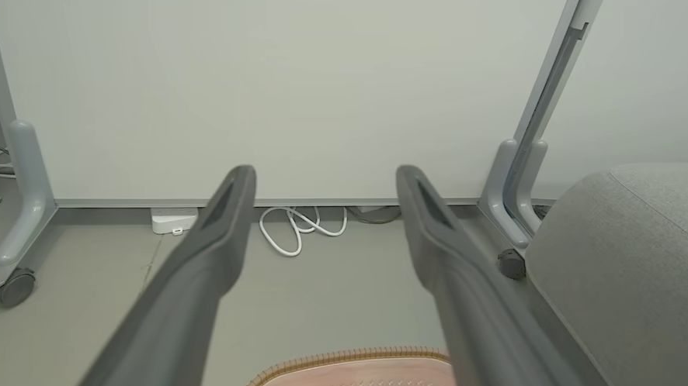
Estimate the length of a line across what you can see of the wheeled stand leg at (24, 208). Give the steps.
Actual size ~ 27.8 cm
Edges: (4, 306), (38, 143)
Size in the image = sqrt((38 - 4)**2 + (306 - 143)**2) = 167 px
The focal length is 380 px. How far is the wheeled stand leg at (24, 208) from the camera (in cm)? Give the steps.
Distance from the camera = focal length * actual size / size in the image = 380 * 27.8 / 167 = 63.3 cm
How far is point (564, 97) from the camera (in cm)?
81.7
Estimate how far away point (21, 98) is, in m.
0.63
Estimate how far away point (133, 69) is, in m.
0.63
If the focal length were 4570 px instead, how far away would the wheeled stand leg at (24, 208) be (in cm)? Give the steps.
Distance from the camera = focal length * actual size / size in the image = 4570 * 27.8 / 167 = 760.8 cm
